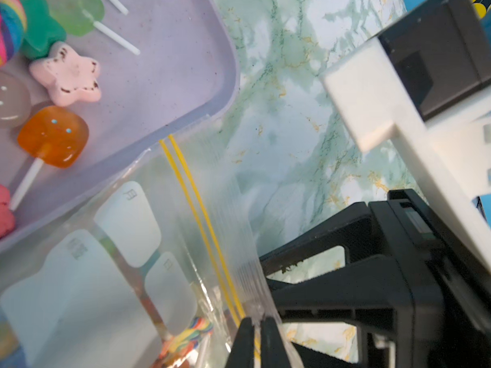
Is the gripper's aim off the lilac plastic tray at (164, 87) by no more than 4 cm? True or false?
False.
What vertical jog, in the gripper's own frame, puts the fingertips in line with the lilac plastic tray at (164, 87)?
Up 6.2 cm.
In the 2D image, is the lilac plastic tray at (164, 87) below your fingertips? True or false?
False.
